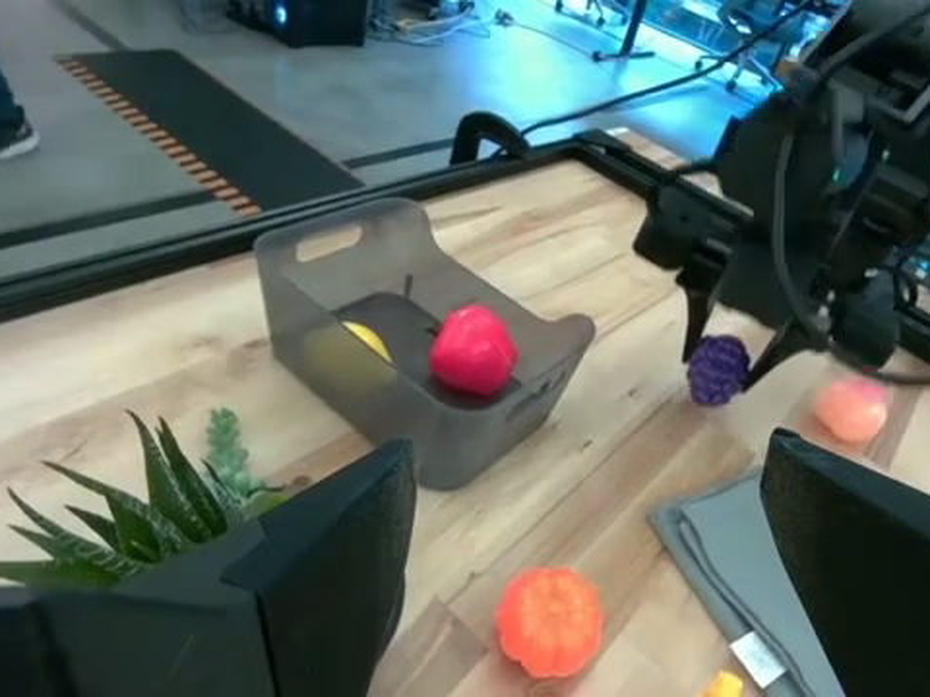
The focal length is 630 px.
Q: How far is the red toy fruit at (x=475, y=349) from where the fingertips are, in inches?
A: 12.3 inches
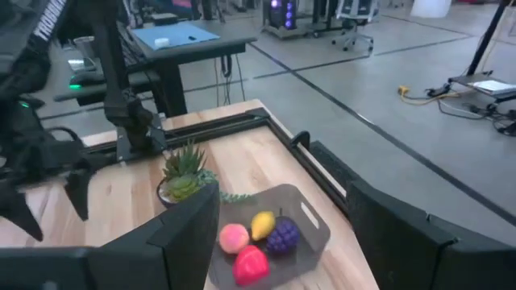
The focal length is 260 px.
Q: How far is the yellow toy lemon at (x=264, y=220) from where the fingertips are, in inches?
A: 15.1 inches
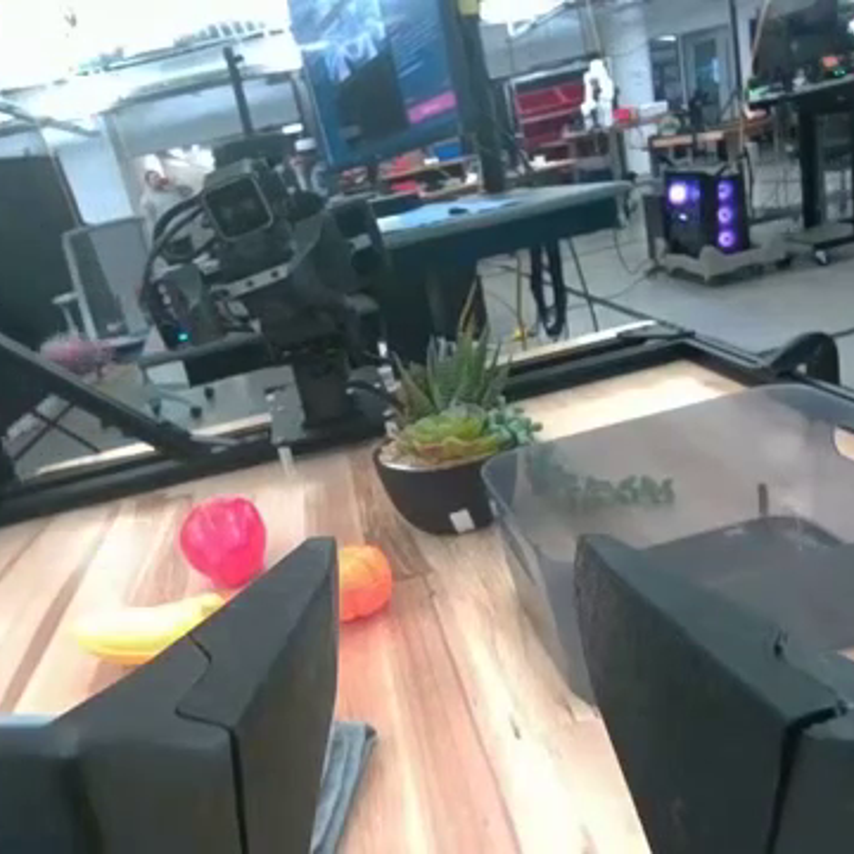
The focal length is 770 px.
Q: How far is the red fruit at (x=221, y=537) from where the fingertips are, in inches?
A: 16.4 inches
